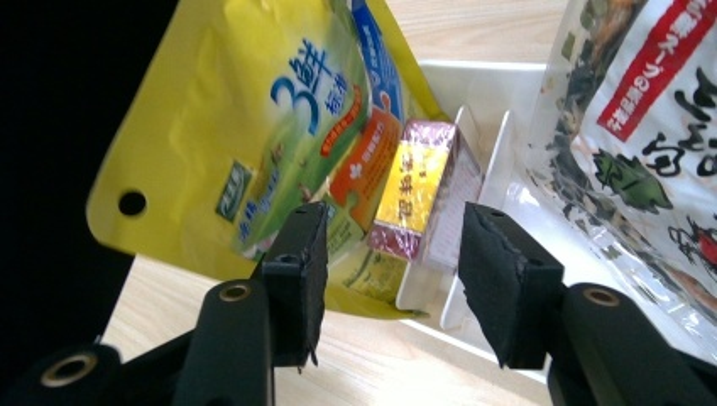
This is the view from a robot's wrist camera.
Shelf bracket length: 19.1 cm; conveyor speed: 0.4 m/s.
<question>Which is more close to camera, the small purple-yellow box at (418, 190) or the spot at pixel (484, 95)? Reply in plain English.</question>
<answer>Measured from the camera, the closer of the small purple-yellow box at (418, 190) and the spot at pixel (484, 95) is the small purple-yellow box at (418, 190).</answer>
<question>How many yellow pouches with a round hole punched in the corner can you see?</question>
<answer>There is one such pouch.</answer>
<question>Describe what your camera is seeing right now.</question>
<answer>Two black gripper fingers are poised around a small box in a white divided tray, with a yellow pouch on the left and a clear bag of dried food on the right, on a light wood surface.</answer>
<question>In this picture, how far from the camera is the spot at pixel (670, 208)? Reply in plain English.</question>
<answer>From where the picture was taken, the spot at pixel (670, 208) is about 5 inches away.</answer>
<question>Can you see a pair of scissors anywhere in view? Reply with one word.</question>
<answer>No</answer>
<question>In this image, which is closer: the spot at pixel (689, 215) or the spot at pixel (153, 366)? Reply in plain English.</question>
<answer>Comparing the spot at pixel (689, 215) and the spot at pixel (153, 366), the smaller distance from the camera belongs to the spot at pixel (153, 366).</answer>
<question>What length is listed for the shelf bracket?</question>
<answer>19.1 cm</answer>
